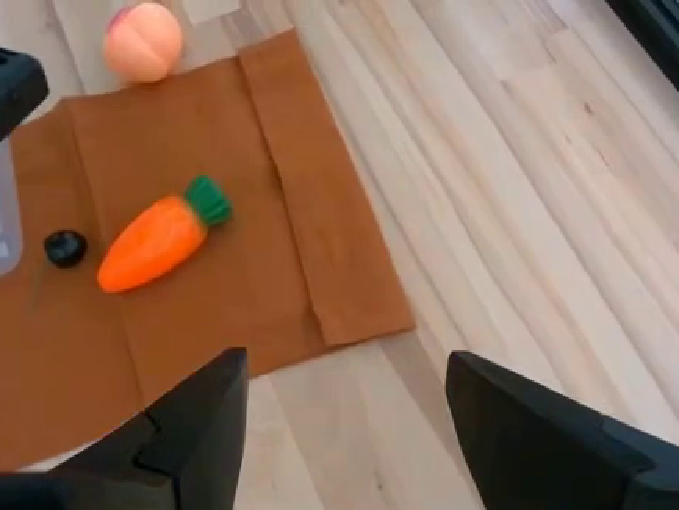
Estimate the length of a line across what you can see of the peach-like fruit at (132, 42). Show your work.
True size ≈ 5.2 cm
Opposite edges: (104, 42), (182, 42)
Apparent size = 182 - 104 = 78 px
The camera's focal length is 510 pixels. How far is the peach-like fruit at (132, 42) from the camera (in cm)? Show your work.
Distance = focal length × true size / apparent size = 510 × 5.2 / 78 = 34.0 cm
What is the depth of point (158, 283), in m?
0.32
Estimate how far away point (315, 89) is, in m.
0.36
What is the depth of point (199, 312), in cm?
31.7
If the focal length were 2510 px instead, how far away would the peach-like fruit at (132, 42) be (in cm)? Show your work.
Distance = focal length × true size / apparent size = 2510 × 5.2 / 78 = 167.3 cm
